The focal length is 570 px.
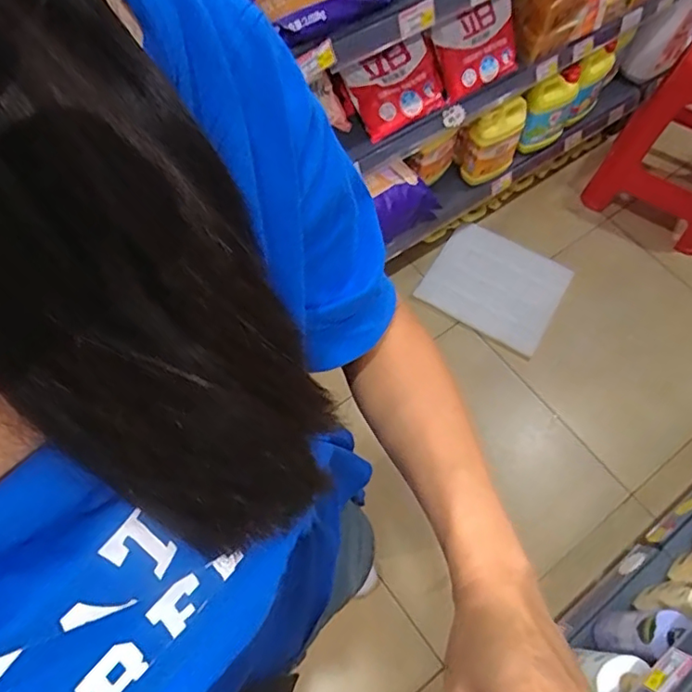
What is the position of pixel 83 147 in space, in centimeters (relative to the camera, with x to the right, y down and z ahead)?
(-8.0, -6.0, 17.4)

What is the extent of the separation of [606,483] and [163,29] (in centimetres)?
142.1

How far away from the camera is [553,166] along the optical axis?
175.2 centimetres

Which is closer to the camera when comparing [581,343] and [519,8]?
[519,8]

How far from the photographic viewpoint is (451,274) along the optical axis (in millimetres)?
1690

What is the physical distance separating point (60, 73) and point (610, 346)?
64.53 inches

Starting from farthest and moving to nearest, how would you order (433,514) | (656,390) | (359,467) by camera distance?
(656,390) > (359,467) > (433,514)

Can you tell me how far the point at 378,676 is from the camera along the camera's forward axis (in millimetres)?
1182

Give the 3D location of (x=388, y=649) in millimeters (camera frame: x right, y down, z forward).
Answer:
(89, 641, 1208)

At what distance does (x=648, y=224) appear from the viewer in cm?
166.5

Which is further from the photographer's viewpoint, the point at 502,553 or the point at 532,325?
the point at 532,325

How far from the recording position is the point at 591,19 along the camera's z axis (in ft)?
4.504

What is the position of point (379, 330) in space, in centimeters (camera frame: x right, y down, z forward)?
(2.3, -1.0, 38.5)

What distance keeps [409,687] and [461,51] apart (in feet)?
4.364

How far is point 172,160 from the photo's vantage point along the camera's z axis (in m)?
0.200

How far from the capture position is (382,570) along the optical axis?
1.276 metres

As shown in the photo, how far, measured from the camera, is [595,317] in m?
1.626

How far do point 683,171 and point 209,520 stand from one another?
6.599 ft

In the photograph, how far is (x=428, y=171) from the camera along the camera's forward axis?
5.215ft

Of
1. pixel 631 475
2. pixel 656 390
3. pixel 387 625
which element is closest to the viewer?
pixel 387 625

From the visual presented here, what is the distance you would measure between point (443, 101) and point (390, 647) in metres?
1.182

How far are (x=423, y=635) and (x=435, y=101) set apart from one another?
1139 mm
